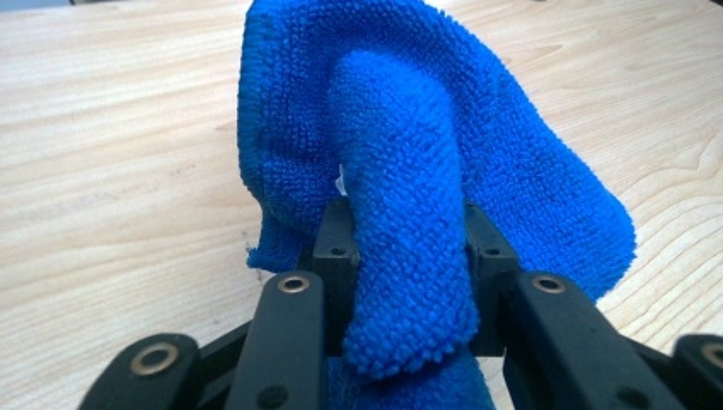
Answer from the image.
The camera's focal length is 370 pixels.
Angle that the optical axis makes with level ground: 52 degrees
